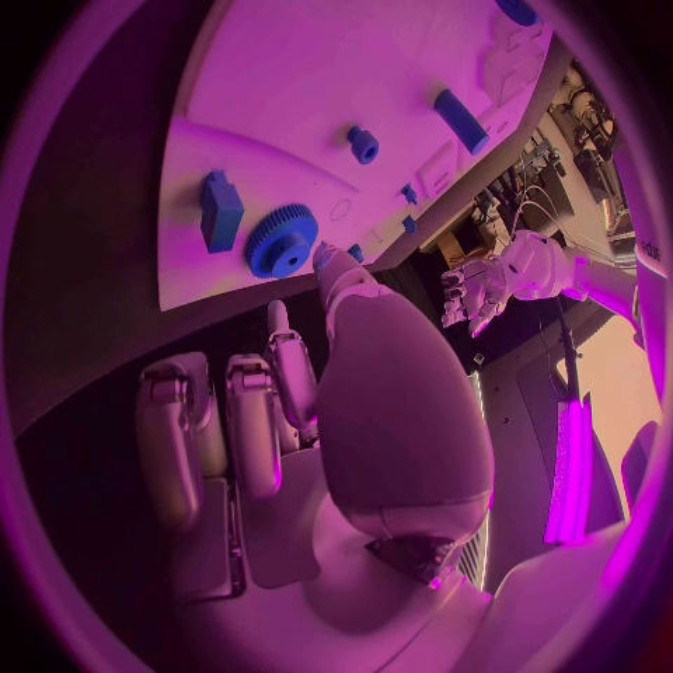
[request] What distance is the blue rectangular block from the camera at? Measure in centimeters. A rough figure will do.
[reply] 6cm
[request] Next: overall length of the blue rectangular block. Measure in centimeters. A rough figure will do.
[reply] 3cm
